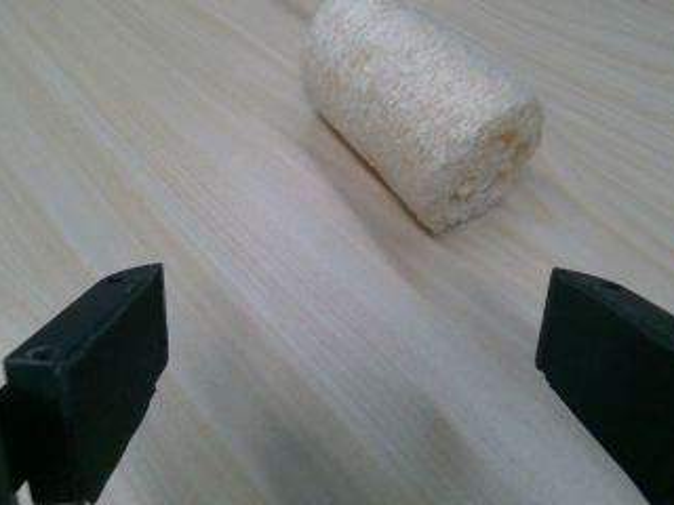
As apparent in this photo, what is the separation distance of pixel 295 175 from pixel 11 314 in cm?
10.6

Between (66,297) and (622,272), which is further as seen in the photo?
(622,272)

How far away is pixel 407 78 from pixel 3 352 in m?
0.147

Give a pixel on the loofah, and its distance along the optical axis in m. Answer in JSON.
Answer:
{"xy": [420, 104], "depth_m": 0.135}

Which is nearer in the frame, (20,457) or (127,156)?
(20,457)

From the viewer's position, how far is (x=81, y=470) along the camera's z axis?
0.060 meters

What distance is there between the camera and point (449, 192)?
0.140 m

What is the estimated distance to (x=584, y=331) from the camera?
82mm

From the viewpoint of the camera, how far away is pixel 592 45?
0.761 ft

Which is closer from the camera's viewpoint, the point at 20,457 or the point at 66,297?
the point at 20,457

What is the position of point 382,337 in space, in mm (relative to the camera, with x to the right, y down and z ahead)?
(14, 26, 143)

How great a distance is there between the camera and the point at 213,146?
7.09 inches

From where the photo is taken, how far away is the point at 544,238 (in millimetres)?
167

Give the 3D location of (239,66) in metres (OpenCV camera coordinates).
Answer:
(-0.045, -0.086, 0.207)

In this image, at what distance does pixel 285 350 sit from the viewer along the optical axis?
13.8cm

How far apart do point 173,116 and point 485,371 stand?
153 millimetres

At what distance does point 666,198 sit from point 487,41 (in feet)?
0.356

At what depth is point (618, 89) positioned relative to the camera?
21.5 cm
